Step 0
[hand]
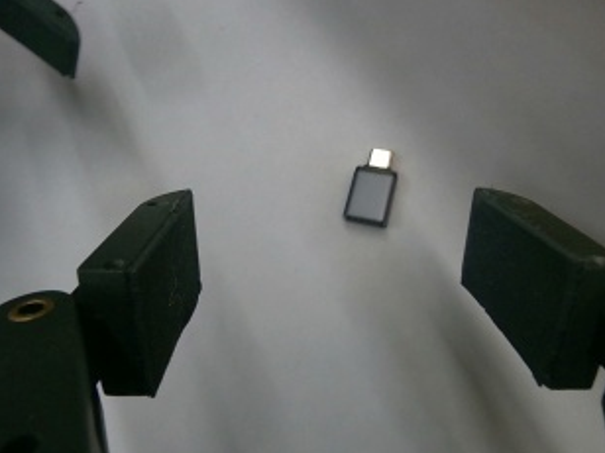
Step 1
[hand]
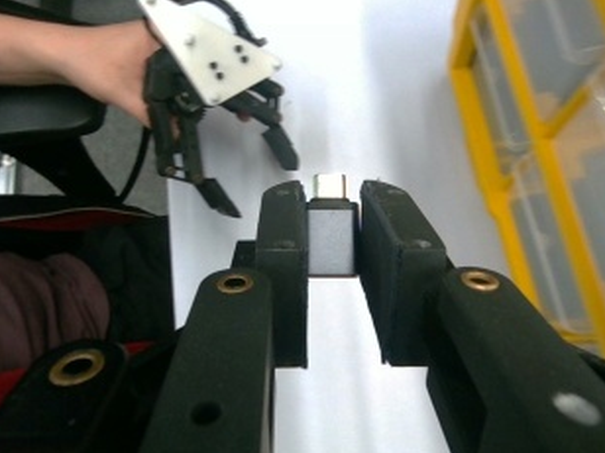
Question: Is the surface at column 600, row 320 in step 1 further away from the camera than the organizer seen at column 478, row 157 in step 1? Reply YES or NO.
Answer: NO

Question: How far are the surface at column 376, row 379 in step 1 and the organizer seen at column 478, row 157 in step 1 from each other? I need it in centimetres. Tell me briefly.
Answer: Close to 20.7 cm.

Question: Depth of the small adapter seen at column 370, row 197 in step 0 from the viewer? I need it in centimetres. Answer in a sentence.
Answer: It's roughly 14.4 cm from the lens.

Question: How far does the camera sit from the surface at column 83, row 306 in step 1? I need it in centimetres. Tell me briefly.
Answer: 42.5 cm or so.

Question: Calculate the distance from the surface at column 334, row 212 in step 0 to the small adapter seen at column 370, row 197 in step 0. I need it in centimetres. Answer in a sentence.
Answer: It comes to 1.4 cm.

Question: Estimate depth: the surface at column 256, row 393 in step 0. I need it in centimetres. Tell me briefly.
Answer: About 13.6 cm.

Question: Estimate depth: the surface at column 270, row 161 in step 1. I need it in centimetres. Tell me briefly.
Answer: About 41.9 cm from the camera.

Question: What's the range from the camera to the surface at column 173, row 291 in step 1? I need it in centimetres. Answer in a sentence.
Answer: The camera is 40.1 cm from the surface at column 173, row 291 in step 1.

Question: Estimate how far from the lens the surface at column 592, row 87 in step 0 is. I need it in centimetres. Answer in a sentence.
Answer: The surface at column 592, row 87 in step 0 sits about 14.3 cm away.

